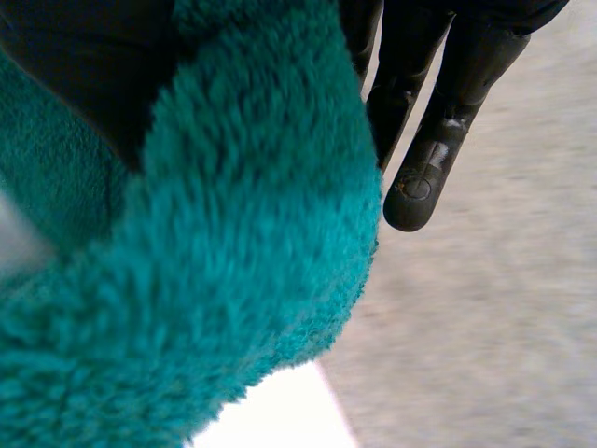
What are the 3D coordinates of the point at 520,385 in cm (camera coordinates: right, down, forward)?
(28.7, 20.9, 46.4)

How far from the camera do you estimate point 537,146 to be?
48.0cm

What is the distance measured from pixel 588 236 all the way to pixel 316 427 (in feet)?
1.345

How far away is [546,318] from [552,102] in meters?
0.282

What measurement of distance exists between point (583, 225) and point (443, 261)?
17.3 cm

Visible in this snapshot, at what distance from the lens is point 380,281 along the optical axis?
52.7 cm

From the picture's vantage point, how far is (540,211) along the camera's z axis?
18.62 inches

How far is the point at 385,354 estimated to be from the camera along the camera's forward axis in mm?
516

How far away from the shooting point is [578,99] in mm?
470

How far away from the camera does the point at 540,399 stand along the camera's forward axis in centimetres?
45.6

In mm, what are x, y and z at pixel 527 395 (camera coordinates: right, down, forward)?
(294, 221, 461)

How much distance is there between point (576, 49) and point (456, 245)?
29.6cm

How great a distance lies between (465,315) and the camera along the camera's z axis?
1.607 ft

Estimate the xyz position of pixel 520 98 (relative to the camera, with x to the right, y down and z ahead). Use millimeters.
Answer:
(304, -165, 490)

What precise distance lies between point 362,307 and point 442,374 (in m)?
0.136

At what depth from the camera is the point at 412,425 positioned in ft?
1.634

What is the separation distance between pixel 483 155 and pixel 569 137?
103 mm

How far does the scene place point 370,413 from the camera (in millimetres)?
516
